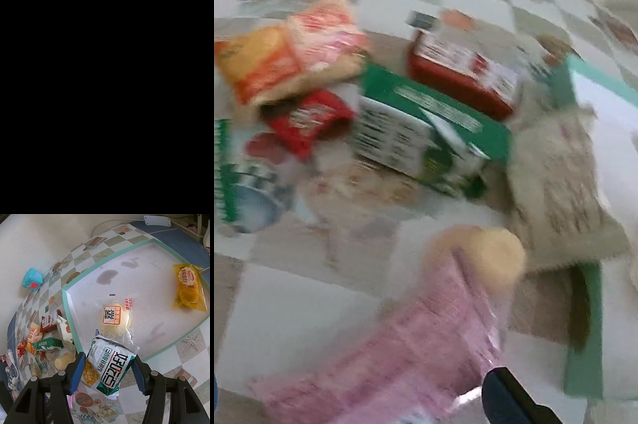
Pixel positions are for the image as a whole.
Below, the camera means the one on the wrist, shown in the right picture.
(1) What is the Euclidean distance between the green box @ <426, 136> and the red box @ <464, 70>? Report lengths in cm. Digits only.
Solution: 7.0
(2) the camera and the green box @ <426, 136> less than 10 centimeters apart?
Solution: no
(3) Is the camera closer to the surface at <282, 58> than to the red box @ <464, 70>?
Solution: yes
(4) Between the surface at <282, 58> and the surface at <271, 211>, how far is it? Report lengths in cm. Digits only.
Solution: 8.4
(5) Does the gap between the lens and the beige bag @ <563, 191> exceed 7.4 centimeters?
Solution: yes
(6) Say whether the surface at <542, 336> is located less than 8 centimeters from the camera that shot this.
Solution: no
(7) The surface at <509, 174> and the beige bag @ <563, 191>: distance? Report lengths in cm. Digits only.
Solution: 3.1
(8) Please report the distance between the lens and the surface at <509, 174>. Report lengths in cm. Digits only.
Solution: 17.8
